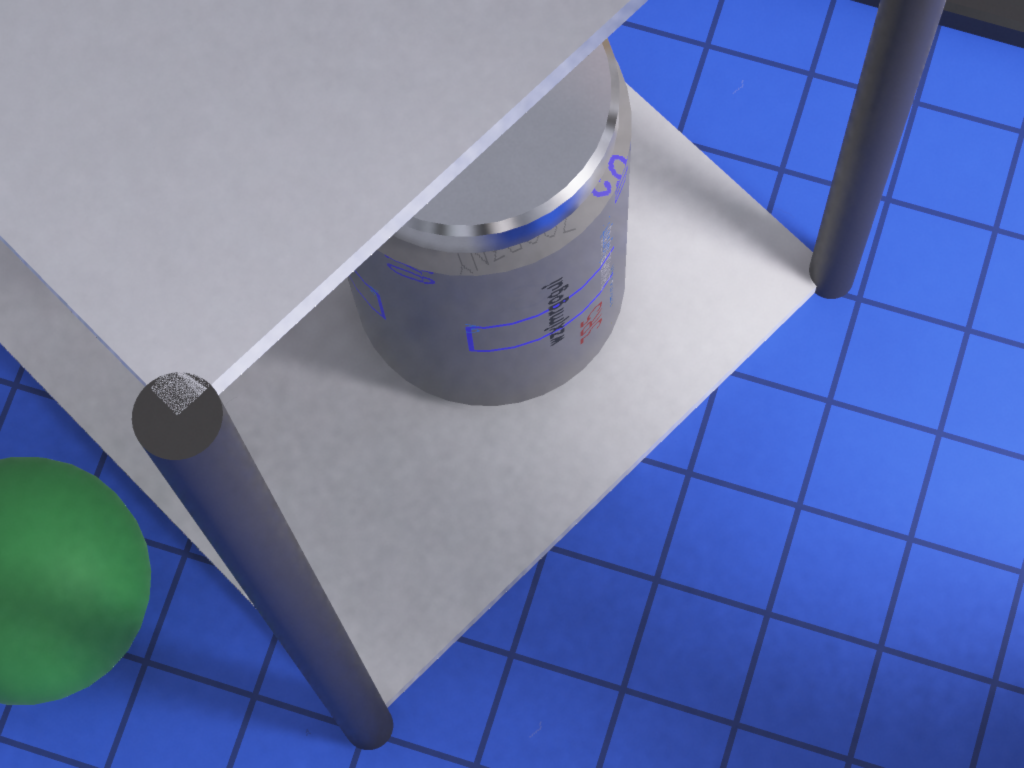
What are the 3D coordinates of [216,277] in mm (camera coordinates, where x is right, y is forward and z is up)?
(-45, 346, 16)

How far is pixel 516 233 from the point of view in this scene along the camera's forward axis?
0.53 m

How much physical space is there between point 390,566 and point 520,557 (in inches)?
1.44

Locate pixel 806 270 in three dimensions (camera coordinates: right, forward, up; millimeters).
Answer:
(85, 662, 33)

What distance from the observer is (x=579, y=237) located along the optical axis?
1.794 feet

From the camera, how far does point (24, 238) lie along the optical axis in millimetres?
349

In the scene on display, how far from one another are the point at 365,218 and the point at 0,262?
0.35m

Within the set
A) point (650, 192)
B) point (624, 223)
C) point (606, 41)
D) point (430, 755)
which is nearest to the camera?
point (606, 41)

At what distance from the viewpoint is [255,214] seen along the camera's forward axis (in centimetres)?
34.9

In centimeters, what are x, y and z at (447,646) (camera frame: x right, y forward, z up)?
(-1.8, 63.6, -7.3)

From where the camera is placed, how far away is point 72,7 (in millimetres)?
360

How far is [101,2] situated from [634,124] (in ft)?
1.09

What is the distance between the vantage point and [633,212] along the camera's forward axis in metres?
0.67

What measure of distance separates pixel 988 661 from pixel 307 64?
34.6 cm

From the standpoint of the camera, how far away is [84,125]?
354 millimetres

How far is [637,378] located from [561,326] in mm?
62

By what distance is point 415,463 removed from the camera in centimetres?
64.9

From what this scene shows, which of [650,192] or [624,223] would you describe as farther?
[650,192]

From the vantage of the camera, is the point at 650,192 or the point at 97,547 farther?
the point at 650,192

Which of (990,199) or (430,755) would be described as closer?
(430,755)

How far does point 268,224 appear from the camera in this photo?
0.35m

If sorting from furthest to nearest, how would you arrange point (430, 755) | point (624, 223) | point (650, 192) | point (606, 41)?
point (650, 192)
point (430, 755)
point (624, 223)
point (606, 41)

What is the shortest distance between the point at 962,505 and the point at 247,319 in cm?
34.8
